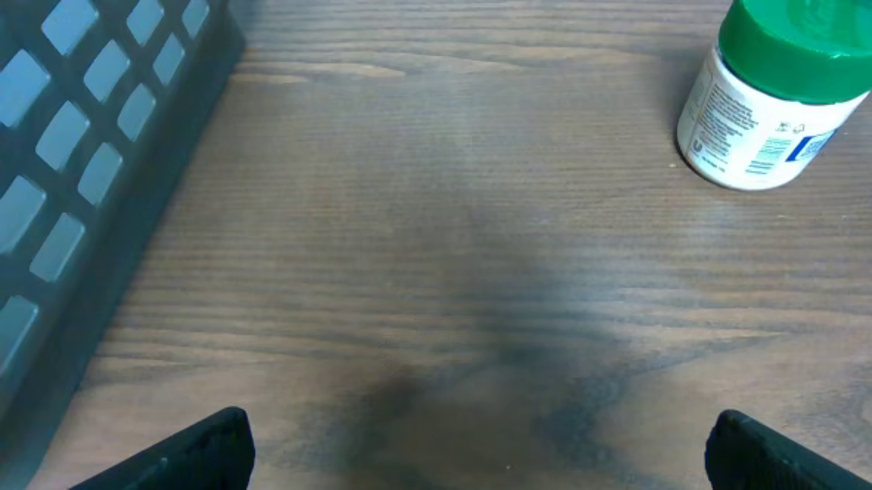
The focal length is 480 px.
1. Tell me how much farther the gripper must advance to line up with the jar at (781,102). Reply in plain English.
135mm from the fingertips.
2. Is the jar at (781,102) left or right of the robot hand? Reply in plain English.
I'd say right.
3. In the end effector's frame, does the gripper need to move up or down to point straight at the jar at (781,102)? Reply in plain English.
It's up in the gripper's frame.
